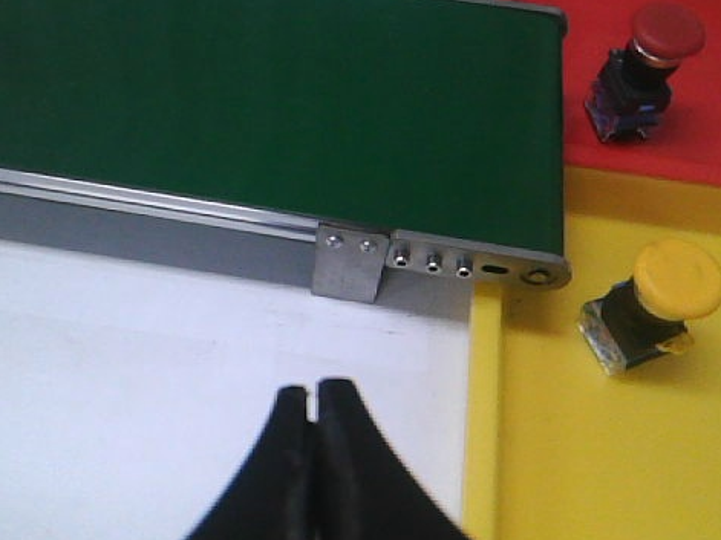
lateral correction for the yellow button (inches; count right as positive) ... +6.0
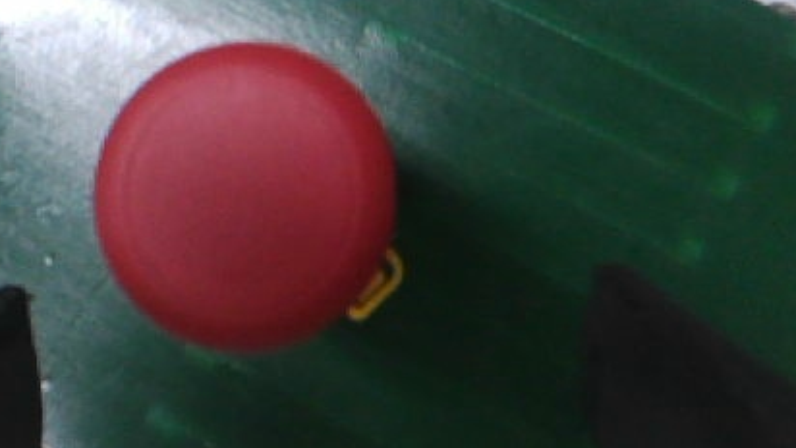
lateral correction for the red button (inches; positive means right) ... -0.4
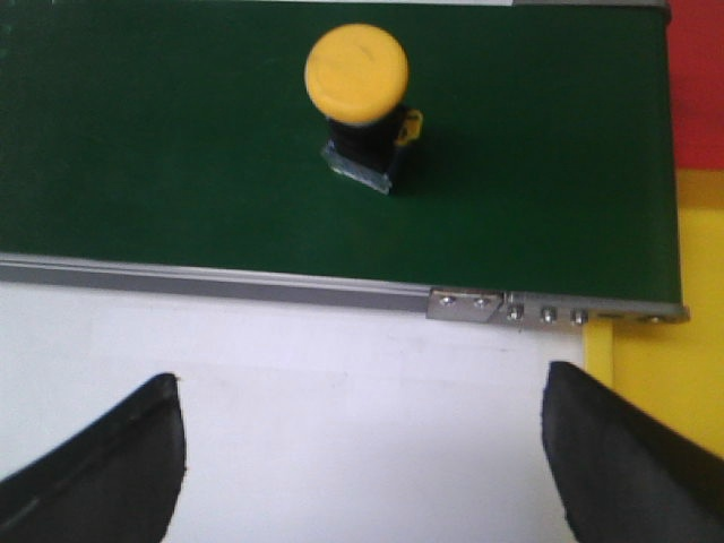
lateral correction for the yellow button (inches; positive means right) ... -0.2
